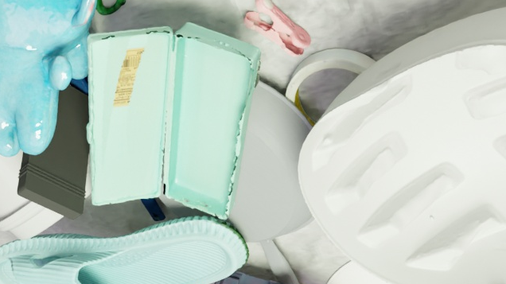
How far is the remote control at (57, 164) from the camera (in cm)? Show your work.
Edge pixels: (69, 85), (54, 212)
Real size across the view: about 11.2 cm
Size in the image = sqrt((69 - 54)^2 + (212 - 85)^2) = 128 px
Focal length: about 730 px
Distance = focal length * real size / size in the image = 730 * 11.2 / 128 = 63.9 cm
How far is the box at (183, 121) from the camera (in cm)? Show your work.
Edge pixels: (189, 23), (189, 208)
Real size across the view: about 15.6 cm
Size in the image = 208 - 23 = 185 px
Distance = focal length * real size / size in the image = 730 * 15.6 / 185 = 61.6 cm
